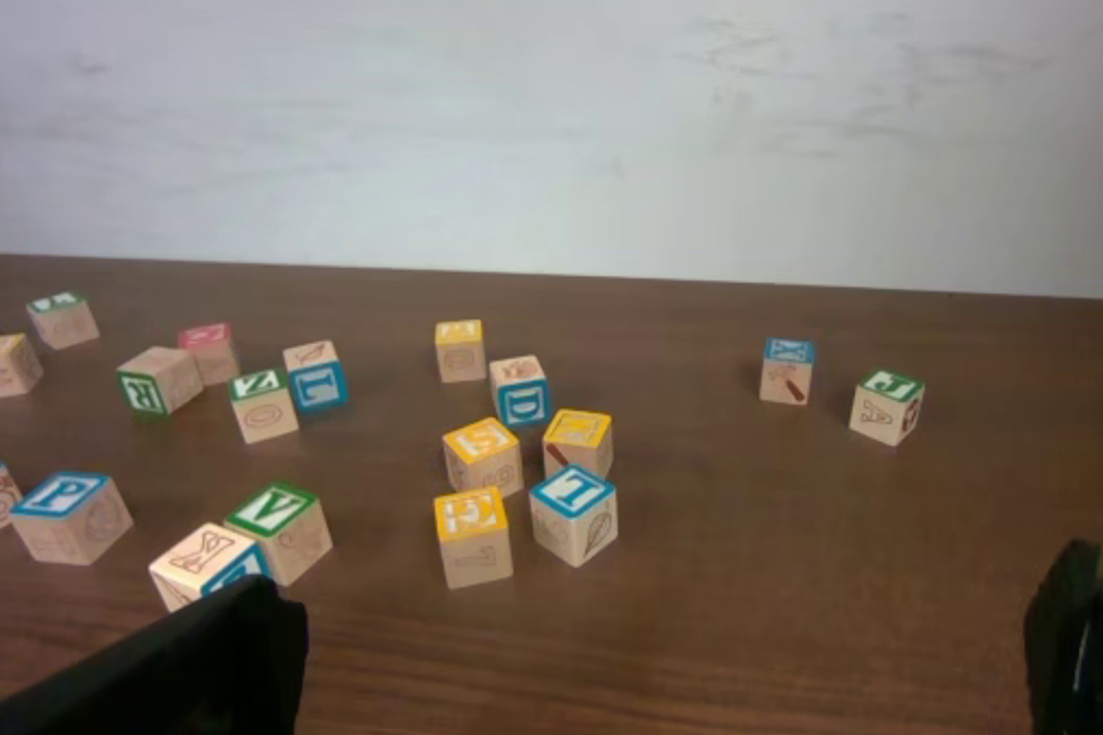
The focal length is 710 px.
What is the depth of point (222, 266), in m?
0.67
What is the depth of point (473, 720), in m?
0.27
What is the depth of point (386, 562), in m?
0.34
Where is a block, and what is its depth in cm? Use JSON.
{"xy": [72, 518], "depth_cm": 32.4}
